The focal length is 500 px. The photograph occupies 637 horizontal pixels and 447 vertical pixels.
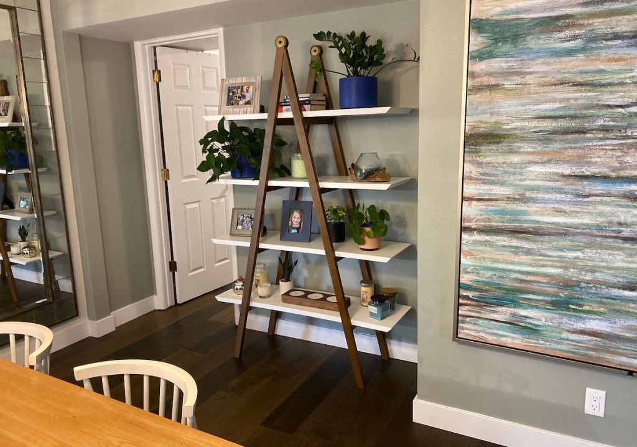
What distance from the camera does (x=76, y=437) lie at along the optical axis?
120 centimetres

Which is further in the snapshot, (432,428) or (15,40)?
(15,40)

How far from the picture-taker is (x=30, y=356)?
1.58 meters

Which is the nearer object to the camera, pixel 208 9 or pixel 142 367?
pixel 142 367

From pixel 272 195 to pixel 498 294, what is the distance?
68.7 inches

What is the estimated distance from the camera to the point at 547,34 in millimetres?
1824

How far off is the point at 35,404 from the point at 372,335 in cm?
212

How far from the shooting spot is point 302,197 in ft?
10.7

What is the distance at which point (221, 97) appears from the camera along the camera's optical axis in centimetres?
315

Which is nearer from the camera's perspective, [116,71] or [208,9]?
[208,9]

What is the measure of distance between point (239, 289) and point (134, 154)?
1.42m

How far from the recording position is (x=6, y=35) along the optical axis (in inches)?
116

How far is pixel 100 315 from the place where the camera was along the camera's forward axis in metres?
3.54

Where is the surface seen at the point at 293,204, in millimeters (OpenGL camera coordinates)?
(-150, 116, -3033)

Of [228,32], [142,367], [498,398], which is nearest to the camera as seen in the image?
[142,367]

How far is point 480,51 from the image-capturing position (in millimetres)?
1940

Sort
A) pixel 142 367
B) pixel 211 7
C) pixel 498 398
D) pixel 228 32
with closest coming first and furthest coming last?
pixel 142 367 → pixel 498 398 → pixel 211 7 → pixel 228 32

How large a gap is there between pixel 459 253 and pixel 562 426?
827 mm

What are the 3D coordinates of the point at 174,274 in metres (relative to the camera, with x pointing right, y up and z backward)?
(-1.18, -0.42, -4.06)

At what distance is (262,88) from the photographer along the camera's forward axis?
3.23 metres

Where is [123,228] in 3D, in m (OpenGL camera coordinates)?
(-1.48, -0.04, -3.75)

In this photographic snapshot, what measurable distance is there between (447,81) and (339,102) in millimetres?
788

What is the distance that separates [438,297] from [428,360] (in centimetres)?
32
